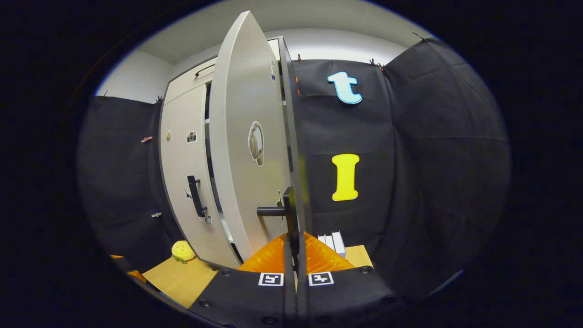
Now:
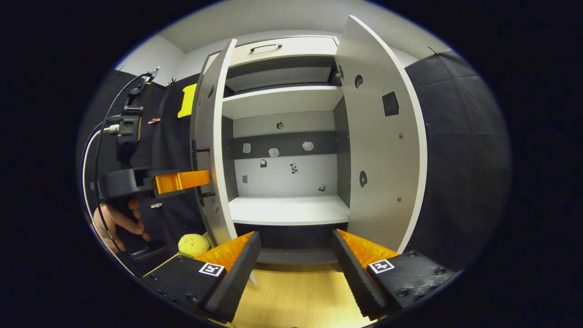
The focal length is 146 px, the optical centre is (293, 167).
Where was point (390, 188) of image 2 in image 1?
hidden
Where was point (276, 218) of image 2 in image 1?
hidden
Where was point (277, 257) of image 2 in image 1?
hidden
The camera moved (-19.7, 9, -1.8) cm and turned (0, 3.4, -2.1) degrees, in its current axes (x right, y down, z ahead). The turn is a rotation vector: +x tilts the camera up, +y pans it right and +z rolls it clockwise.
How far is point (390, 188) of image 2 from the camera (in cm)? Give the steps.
In image 1: hidden, so can't triangulate
Depth by eye: about 19.2 cm
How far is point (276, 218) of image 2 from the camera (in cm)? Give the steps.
In image 1: hidden, so can't triangulate
Depth by eye: about 45.2 cm
